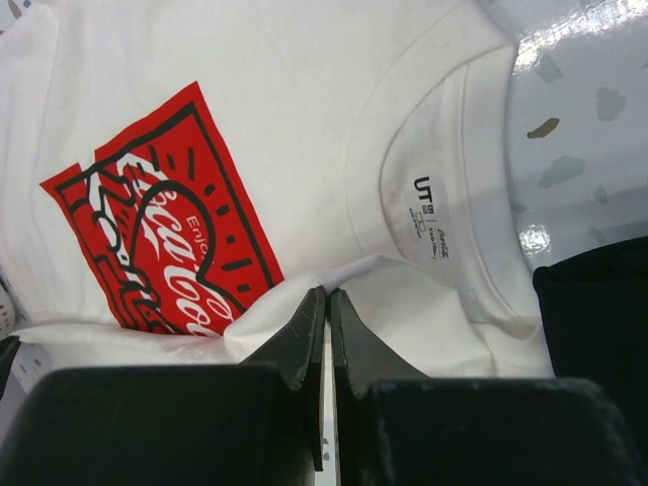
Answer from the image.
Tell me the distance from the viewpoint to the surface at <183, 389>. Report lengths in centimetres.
Approximately 3.3 centimetres.
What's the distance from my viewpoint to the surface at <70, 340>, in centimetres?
Approximately 51.1 centimetres.
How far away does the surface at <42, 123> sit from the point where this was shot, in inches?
Approximately 14.7 inches.
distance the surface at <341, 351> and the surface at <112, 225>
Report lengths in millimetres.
Approximately 364 millimetres.
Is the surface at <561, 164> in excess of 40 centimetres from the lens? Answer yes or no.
No.
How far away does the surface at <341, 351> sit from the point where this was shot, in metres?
Approximately 0.086 metres.
